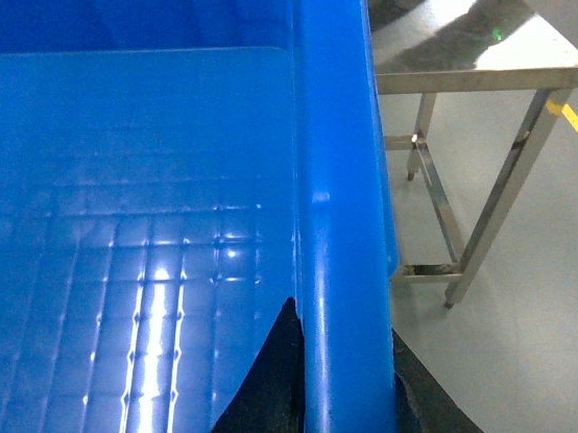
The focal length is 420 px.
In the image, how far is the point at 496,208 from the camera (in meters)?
0.92

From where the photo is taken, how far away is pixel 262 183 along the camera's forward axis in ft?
0.84

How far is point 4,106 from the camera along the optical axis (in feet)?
0.93

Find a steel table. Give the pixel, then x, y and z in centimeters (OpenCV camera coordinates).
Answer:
(475,39), at (33.4, -31.9, 73.9)

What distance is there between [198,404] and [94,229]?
0.392 feet

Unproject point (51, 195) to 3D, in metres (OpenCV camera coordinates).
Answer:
(-0.147, -0.013, 0.260)

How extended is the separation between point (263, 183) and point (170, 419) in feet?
0.45

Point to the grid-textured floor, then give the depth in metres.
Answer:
(110, 267), 0.240 metres

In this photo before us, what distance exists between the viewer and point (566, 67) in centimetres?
69.7

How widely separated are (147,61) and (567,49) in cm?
76.0

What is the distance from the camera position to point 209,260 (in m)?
0.24

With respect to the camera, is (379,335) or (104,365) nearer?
(379,335)

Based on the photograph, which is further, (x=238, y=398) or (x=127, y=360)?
(x=127, y=360)

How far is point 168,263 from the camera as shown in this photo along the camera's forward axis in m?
0.24

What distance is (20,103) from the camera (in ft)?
0.93

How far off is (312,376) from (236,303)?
0.534ft

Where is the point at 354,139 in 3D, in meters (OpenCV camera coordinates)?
(0.013, -0.016, 0.084)

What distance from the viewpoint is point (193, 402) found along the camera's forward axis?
210mm

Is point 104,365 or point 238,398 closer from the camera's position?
point 238,398
